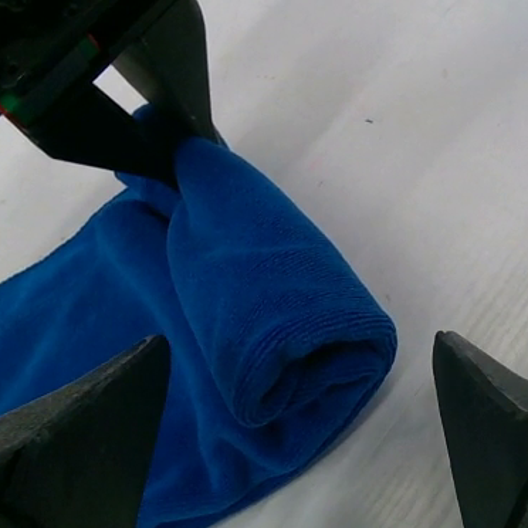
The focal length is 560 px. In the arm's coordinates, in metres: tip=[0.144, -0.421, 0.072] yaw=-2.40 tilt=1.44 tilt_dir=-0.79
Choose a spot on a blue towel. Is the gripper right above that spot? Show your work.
Blue towel: pixel (283, 342)
Going straight down, the gripper lands at: (303, 345)
Error right in the image ≈ -0.003 m
Error up in the image ≈ -0.002 m
Image right, in the arm's axes = (cos(yaw), sin(yaw)) = (cos(-2.40), sin(-2.40)) = (-0.737, -0.675)
Image up, in the arm's axes = (-sin(yaw), cos(yaw)) = (0.675, -0.737)
Move = error right · image right + error up · image up = -0.003 · (-0.737, -0.675) + (-0.002) · (0.675, -0.737) = (0.001, 0.003) m
Target = tip + move = (0.144, -0.421) + (0.001, 0.003) = (0.145, -0.418) m
Length of the move = √(0.001² + 0.003²) = 0.003 m
Lined up (within 0.02 m)? 0.003 < 0.02, so yes
